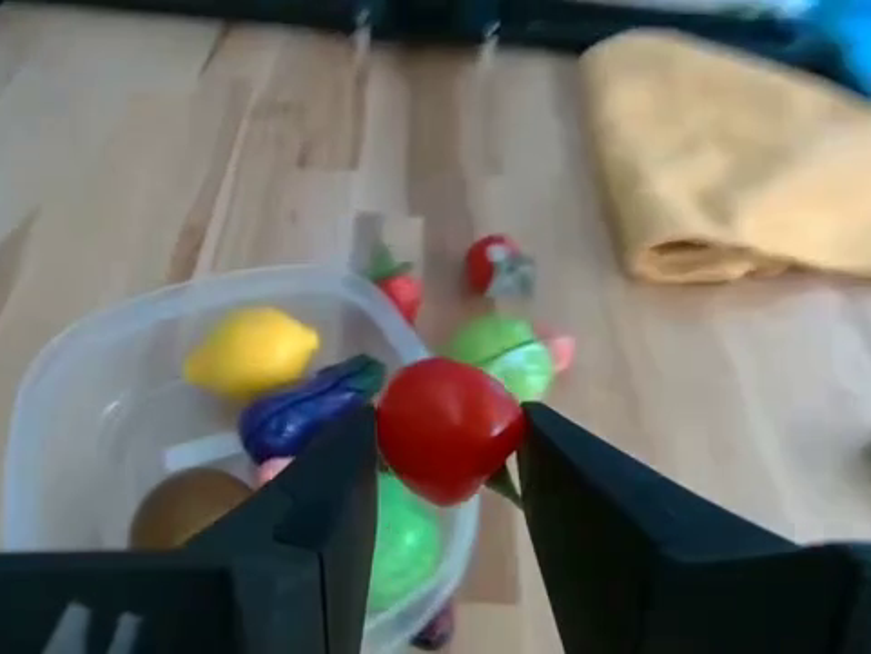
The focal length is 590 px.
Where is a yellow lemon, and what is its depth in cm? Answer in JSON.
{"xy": [253, 355], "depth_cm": 25.9}
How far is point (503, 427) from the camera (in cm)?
9.8
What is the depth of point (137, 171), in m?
0.377
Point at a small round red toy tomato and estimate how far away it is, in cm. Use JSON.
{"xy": [450, 418], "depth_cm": 9.7}
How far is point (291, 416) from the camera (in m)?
0.239
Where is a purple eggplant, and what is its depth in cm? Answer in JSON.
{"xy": [282, 420], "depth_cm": 23.7}
